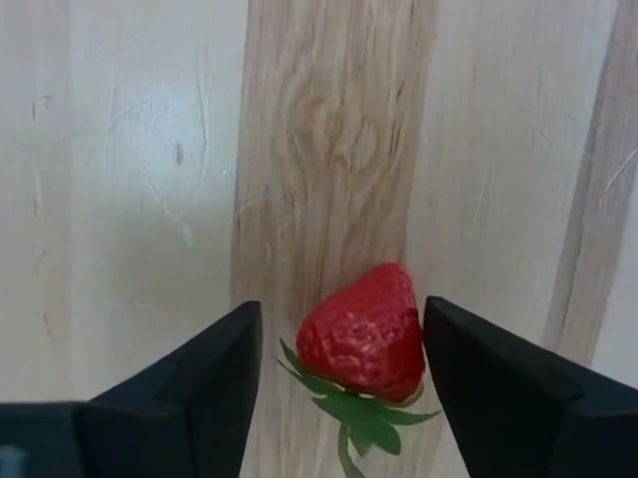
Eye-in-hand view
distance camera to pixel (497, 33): 10.6 cm.
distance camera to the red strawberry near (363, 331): 9.4 cm.
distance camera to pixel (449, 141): 11.1 cm.
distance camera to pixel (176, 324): 11.7 cm.
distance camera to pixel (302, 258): 11.5 cm.
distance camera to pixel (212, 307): 11.6 cm.
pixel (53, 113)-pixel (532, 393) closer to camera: Pixel (532, 393).
